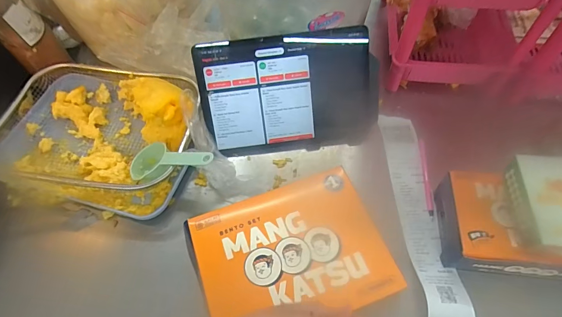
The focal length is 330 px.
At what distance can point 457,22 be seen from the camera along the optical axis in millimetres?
607

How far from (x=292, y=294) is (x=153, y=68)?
402 millimetres

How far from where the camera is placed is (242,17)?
55.7 cm

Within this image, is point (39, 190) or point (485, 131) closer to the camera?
point (39, 190)

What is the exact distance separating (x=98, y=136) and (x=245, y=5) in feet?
1.063

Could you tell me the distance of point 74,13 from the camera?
53.4 centimetres

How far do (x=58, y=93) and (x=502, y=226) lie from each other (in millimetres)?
681

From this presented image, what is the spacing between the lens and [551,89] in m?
0.609

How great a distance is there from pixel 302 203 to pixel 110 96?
0.383 m

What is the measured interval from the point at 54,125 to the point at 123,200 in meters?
0.198

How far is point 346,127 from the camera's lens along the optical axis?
519mm

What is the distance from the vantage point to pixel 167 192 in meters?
0.482

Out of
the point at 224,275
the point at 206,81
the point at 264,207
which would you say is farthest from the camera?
the point at 206,81

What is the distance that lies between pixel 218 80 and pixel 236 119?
62 mm

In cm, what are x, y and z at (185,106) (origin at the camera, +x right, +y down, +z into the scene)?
(-13.2, -7.1, 46.2)

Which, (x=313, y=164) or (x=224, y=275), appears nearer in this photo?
(x=224, y=275)

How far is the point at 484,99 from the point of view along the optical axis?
22.23 inches

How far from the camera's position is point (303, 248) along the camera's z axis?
40.2 centimetres

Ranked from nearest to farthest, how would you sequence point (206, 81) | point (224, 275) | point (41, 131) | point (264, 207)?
point (224, 275)
point (264, 207)
point (206, 81)
point (41, 131)

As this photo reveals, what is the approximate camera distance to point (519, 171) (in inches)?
15.05

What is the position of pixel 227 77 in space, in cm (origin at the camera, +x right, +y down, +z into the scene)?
(-7.7, -11.7, 48.1)

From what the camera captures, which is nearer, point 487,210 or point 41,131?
point 487,210

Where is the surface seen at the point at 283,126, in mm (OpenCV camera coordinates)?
(4, -50, 515)
